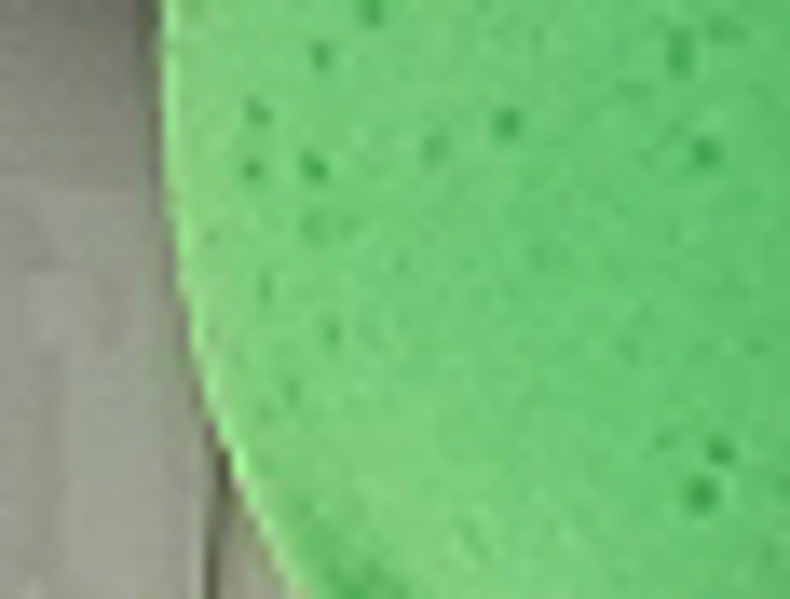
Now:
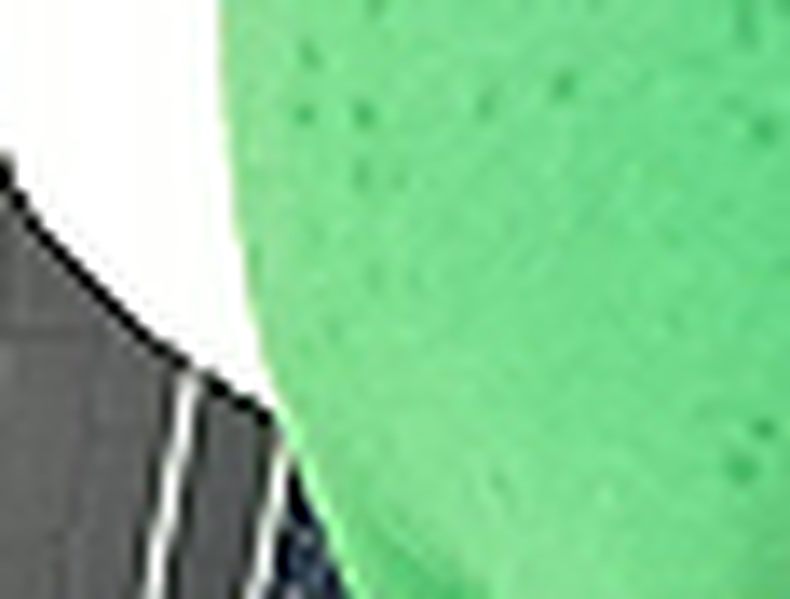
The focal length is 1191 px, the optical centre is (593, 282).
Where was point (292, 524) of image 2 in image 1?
out of view
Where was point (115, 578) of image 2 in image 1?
out of view
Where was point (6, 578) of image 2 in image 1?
out of view
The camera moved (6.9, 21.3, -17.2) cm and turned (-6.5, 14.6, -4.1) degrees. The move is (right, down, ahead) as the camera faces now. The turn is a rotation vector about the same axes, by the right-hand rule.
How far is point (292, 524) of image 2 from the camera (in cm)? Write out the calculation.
Match in image 1: out of view, so can't triangulate
Depth by eye ≈ 98.0 cm
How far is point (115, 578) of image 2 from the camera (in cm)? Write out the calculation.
Match in image 1: out of view, so can't triangulate
Depth by eye ≈ 90.5 cm
